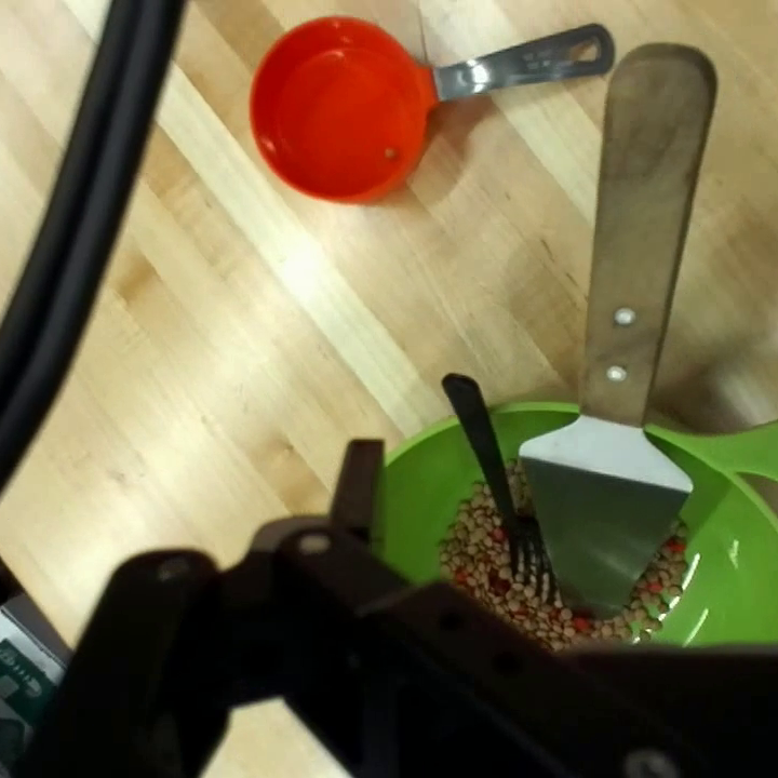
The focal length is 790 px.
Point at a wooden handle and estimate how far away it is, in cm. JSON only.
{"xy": [660, 95], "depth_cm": 19.6}
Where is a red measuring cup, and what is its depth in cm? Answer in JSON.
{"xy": [344, 95], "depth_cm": 35.8}
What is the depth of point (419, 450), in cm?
30.8
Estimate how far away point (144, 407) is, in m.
0.42
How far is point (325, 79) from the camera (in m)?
0.35
